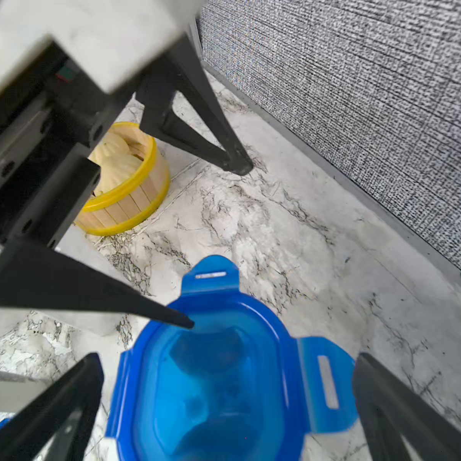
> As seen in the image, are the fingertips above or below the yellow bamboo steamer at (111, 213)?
Below.
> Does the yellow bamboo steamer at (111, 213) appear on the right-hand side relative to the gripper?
No.
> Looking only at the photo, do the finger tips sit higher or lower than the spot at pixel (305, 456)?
Higher.
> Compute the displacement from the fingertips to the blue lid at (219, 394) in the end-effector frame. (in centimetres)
left 0.5, down 2.9, forward 0.9
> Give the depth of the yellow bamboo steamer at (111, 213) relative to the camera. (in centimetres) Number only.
34.0
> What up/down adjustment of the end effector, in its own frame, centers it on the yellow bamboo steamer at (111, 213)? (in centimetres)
down 5.3
